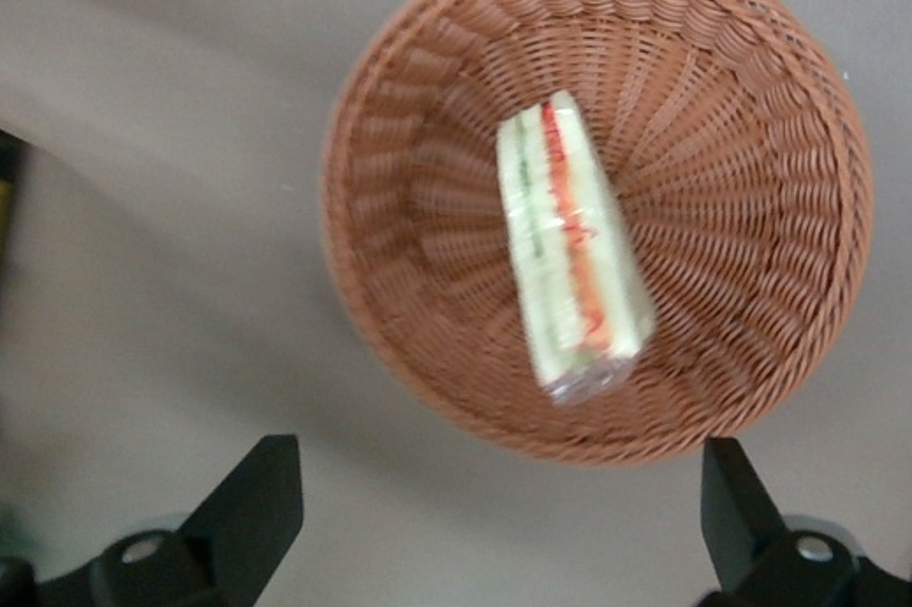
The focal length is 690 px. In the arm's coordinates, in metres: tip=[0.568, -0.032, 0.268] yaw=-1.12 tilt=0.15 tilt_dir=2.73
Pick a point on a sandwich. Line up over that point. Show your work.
Sandwich: at (571, 250)
Spot straight below the gripper: (570, 246)
Error right in the image ≈ 0.000 m
Error up in the image ≈ -0.002 m
Image right, in the arm's axes = (cos(yaw), sin(yaw)) = (cos(-1.12), sin(-1.12)) = (0.436, -0.900)
Image up, in the arm's axes = (-sin(yaw), cos(yaw)) = (0.900, 0.436)
Move = error right * image right + error up * image up = 0.000 * (0.436, -0.900) + (-0.002) * (0.900, 0.436) = (-0.002, -0.001) m
Target = tip + move = (0.568, -0.032) + (-0.002, -0.001) = (0.566, -0.033) m
Length of the move = sqrt((-0.002)^2 + (-0.001)^2) = 0.002 m
Already lined up (within 0.02 m)? 0.002 < 0.02, so yes
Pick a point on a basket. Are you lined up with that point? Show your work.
Basket: at (747, 148)
Spot straight below the gripper: (570, 246)
Error right in the image ≈ 0.091 m
Error up in the image ≈ 0.034 m
Image right, in the arm's axes = (cos(yaw), sin(yaw)) = (cos(-1.12), sin(-1.12)) = (0.436, -0.900)
Image up, in the arm's axes = (-sin(yaw), cos(yaw)) = (0.900, 0.436)
Move = error right * image right + error up * image up = 0.091 * (0.436, -0.900) + 0.034 * (0.900, 0.436) = (0.070, -0.067) m
Target = tip + move = (0.568, -0.032) + (0.070, -0.067) = (0.638, -0.099) m
Length of the move = sqrt(0.070^2 + (-0.067)^2) = 0.097 m
Lined up (within 0.02 m)? 0.097 >= 0.02, so no
